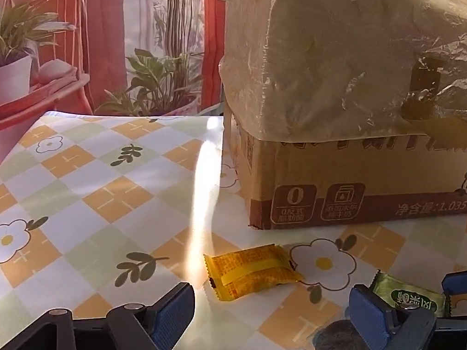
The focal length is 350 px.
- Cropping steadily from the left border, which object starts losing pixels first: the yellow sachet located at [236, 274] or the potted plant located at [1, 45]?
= the potted plant
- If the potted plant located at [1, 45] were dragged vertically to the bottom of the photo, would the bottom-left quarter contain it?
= yes
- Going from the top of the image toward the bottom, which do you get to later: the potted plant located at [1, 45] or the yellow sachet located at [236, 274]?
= the yellow sachet
